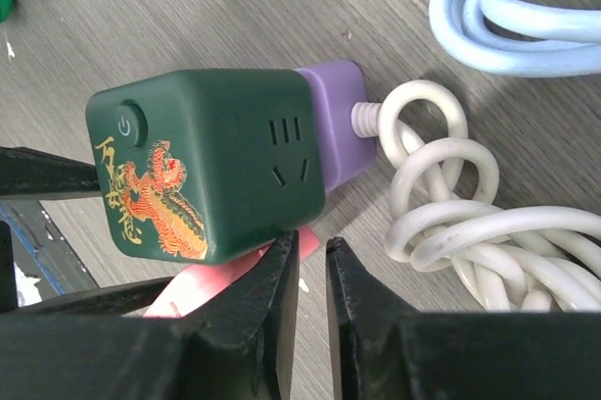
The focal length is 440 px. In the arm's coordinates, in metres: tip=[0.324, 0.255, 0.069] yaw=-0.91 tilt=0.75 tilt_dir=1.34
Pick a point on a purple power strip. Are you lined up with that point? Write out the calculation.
Purple power strip: at (335, 78)
Going straight down, the gripper lands at: (377, 196)
Offset right in the picture ~ -0.009 m
Offset up in the picture ~ 0.052 m
Picture right, in the arm's axes = (cos(yaw), sin(yaw)) = (cos(-0.91), sin(-0.91)) = (0.614, -0.790)
Picture up, in the arm's axes = (-sin(yaw), cos(yaw)) = (0.790, 0.614)
Move = offset right * picture right + offset up * picture up = -0.009 * (0.614, -0.790) + 0.052 * (0.790, 0.614) = (0.036, 0.039) m
New position = tip + move = (0.324, 0.255) + (0.036, 0.039) = (0.360, 0.294) m
Distance to move = sqrt(0.036**2 + 0.039**2) = 0.053 m
Lined up (within 0.02 m)? 0.053 >= 0.02, so no
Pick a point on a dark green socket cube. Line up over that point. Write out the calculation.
Dark green socket cube: at (202, 134)
Going straight down, the gripper lands at: (377, 196)
Offset right in the picture ~ -0.013 m
Offset up in the picture ~ 0.042 m
Picture right, in the arm's axes = (cos(yaw), sin(yaw)) = (cos(-0.91), sin(-0.91)) = (0.614, -0.790)
Picture up, in the arm's axes = (-sin(yaw), cos(yaw)) = (0.790, 0.614)
Move = offset right * picture right + offset up * picture up = -0.013 * (0.614, -0.790) + 0.042 * (0.790, 0.614) = (0.025, 0.036) m
New position = tip + move = (0.324, 0.255) + (0.025, 0.036) = (0.349, 0.291) m
Distance to move = sqrt(0.025**2 + 0.036**2) = 0.044 m
Lined up to begin with (within 0.02 m)? 0.044 >= 0.02, so no
